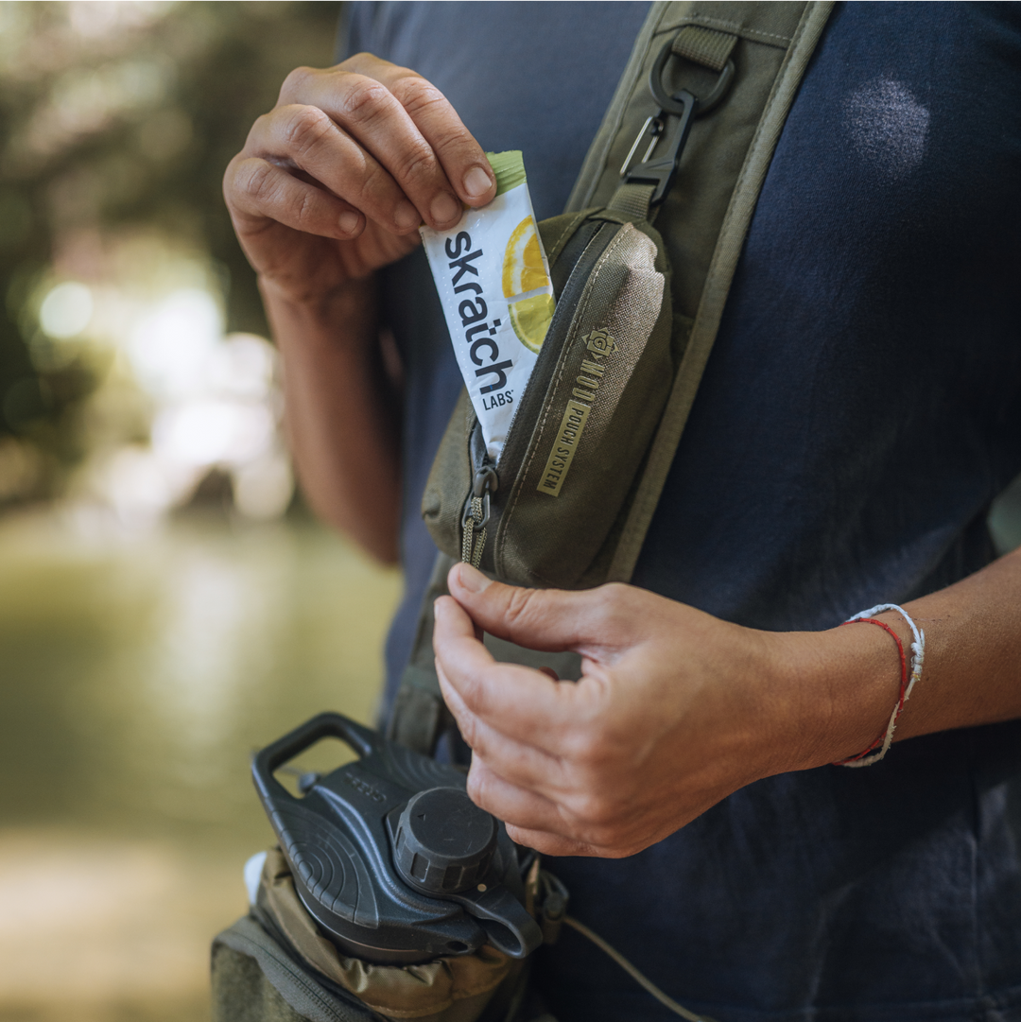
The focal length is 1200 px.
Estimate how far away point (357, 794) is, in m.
0.47
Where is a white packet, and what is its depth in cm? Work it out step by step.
Position in the image: (495, 298)
Opposite edges: (493, 459), (495, 153)
Span in the image = √((495 - 493)² + (459 - 153)²) = 306 px
Physical span ≈ 11.5 cm
Depth = focal length · physical span / span in the image = 1200 · 11.5 / 306 = 45.1 cm
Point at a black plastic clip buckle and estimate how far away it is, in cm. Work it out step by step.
Position in the image: (669, 128)
Opposite edges: (649, 203), (729, 60)
Span in the image = √((729 - 649)² + (203 - 60)²) = 164 px
Physical span ≈ 6.3 cm
Depth = focal length · physical span / span in the image = 1200 · 6.3 / 164 = 46.1 cm
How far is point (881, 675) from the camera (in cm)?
43.0
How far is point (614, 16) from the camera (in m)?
0.51
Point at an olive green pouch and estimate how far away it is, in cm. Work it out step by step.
Position in the image: (566, 414)
Opposite edges: (502, 577), (646, 221)
Span in the image = √((646 - 502)² + (577 - 221)²) = 384 px
Physical span ≈ 14.2 cm
Depth = focal length · physical span / span in the image = 1200 · 14.2 / 384 = 44.4 cm
